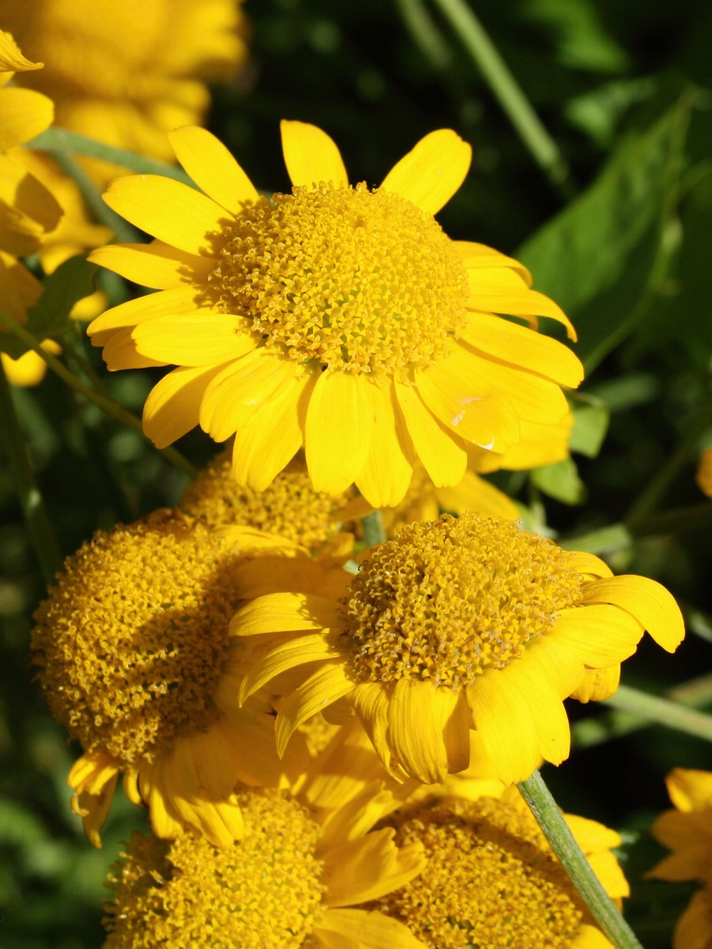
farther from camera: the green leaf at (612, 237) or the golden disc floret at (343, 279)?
the green leaf
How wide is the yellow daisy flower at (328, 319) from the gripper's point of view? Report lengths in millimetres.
approximately 34 mm
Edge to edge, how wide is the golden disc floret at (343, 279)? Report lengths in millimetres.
approximately 17 mm
